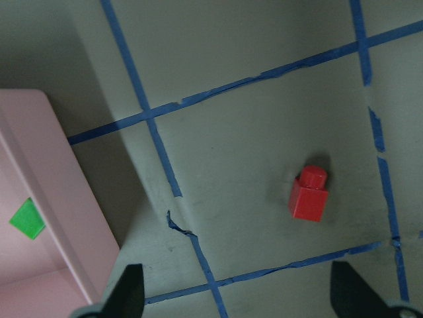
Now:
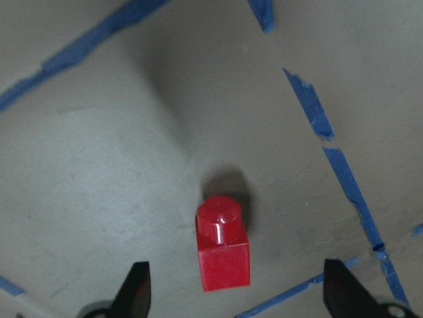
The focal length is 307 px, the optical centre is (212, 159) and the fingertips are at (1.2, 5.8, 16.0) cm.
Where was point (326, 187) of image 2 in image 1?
[373, 182]
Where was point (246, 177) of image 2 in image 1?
[331, 162]
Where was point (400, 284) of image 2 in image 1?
[405, 277]
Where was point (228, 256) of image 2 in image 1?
[314, 195]
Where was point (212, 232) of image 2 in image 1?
[309, 178]
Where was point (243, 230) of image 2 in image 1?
[324, 186]
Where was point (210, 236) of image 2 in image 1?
[307, 181]
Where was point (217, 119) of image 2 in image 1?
[326, 123]
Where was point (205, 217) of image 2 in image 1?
[307, 171]
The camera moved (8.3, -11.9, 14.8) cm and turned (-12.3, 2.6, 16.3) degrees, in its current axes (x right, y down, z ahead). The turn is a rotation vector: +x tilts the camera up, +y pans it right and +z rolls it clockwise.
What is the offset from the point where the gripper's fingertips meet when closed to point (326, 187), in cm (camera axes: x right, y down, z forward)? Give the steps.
Match in image 1: (373, 182)
Lens distortion: small
Without the rotation = (373, 182) rotated by (12.3, -2.6, -16.3) degrees = (350, 72)
Disparity in y = 72 - 187 = -115 px
Pixels from centre = 72 - 159 = -87 px
Depth = (focal length * move down - pixels from centre * move ahead) / disparity = (307 * (-11.9) - (-87) * 14.8) / (-115) = (-3653.3 - (-1287.6)) / (-115) = -2365.7 / (-115) = 20.6 cm
Right of the camera = (x - centre x) * depth / focal length = (326 - 212) * 20.6 / 307 = 7.6 cm
Down from the camera = (y - centre y) * depth / focal length = (187 - 159) * 20.6 / 307 = 1.9 cm
Offset = (right, down, depth) - fingertips = (7.6, 1.9, 20.6) - (1.2, 5.8, 16.0) = (6.4, -3.9, 4.6) cm
Between the fingers? no
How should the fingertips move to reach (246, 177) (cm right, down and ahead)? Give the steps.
Match in image 1: (331, 162)
Lens distortion: small
Without the rotation = (331, 162) rotated by (12.3, -2.6, -16.3) degrees = (306, 64)
Disparity in y = 64 - 177 = -113 px
Pixels from centre = 64 - 159 = -95 px
Depth = (focal length * move down - pixels from centre * move ahead) / disparity = (307 * (-11.9) - (-95) * 14.8) / (-113) = (-3653.3 - (-1406)) / (-113) = -2247.3 / (-113) = 19.9 cm
Right of the camera = (x - centre x) * depth / focal length = (246 - 212) * 19.9 / 307 = 2.2 cm
Down from the camera = (y - centre y) * depth / focal length = (177 - 159) * 19.9 / 307 = 1.2 cm
Offset = (right, down, depth) - fingertips = (2.2, 1.2, 19.9) - (1.2, 5.8, 16.0) = (1.0, -4.6, 3.9) cm
Between the fingers? no
